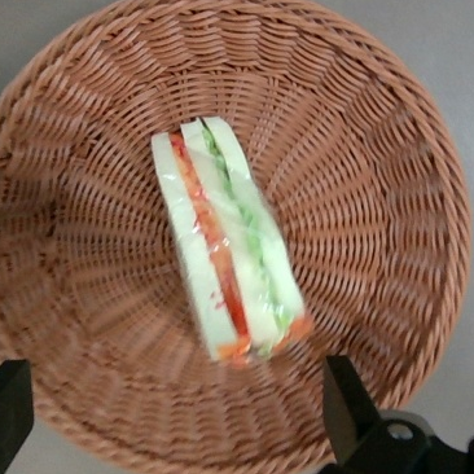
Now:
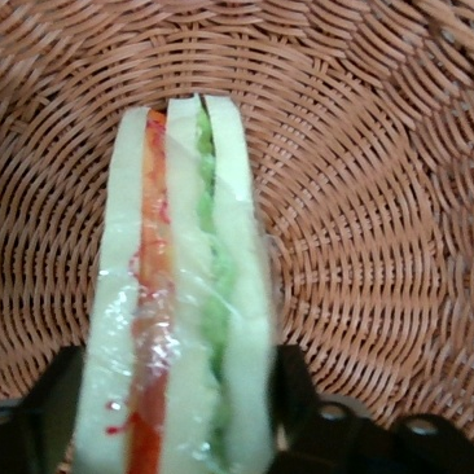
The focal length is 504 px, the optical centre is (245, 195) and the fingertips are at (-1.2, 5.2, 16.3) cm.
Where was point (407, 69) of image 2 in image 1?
[329, 75]
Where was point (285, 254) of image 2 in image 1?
[274, 212]
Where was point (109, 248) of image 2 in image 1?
[178, 221]
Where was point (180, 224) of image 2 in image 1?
[216, 199]
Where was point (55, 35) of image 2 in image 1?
[94, 97]
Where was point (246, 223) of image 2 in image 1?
[255, 190]
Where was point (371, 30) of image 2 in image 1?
[300, 55]
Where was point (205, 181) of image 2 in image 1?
[222, 171]
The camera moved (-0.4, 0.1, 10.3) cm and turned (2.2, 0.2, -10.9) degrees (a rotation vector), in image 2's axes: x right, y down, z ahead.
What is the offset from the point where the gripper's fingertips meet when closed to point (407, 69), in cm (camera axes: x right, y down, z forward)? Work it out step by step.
Same point in image 1: (329, 75)
Lens distortion: small
Corrected for the turn = (329, 75) rotated by (-2.2, -0.2, 10.9) degrees = (346, 113)
Shift in x = 346 - 407 = -61 px
Pixels from centre = 346 - 245 = 101 px
Depth = (focal length * move right - pixels from centre * move ahead) / shift = (504 * (-0.4) - 101 * 10.3) / (-61) = (-201.6 - 1040.3) / (-61) = -1241.9 / (-61) = 20.4 cm
Right of the camera = (x - centre x) * depth / focal length = (407 - 245) * 20.4 / 504 = 6.6 cm
Down from the camera = (y - centre y) * depth / focal length = (69 - 195) * 20.4 / 504 = -5.1 cm
From the fingertips = (right, down, depth) - fingertips = (6.6, -5.1, 20.4) - (-1.2, 5.2, 16.3) = (7.8, -10.3, 4.1) cm
Is that point where the fingertips would close? no
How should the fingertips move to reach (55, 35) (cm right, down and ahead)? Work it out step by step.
Same point in image 1: (94, 97)
Lens distortion: small
Corrected for the turn = (94, 97) rotated by (-2.2, -0.2, 10.9) degrees = (113, 90)
Shift in x = 113 - 55 = 58 px
Pixels from centre = 113 - 245 = -132 px
Depth = (focal length * move right - pixels from centre * move ahead) / shift = (504 * (-0.4) - (-132) * 10.3) / 58 = (-201.6 - (-1359.6)) / 58 = 1158 / 58 = 20.0 cm
Right of the camera = (x - centre x) * depth / focal length = (55 - 245) * 20.0 / 504 = -7.5 cm
Down from the camera = (y - centre y) * depth / focal length = (35 - 195) * 20.0 / 504 = -6.3 cm
From the fingertips = (right, down, depth) - fingertips = (-7.5, -6.3, 20.0) - (-1.2, 5.2, 16.3) = (-6.3, -11.5, 3.7) cm
Is that point where the fingertips would close? no
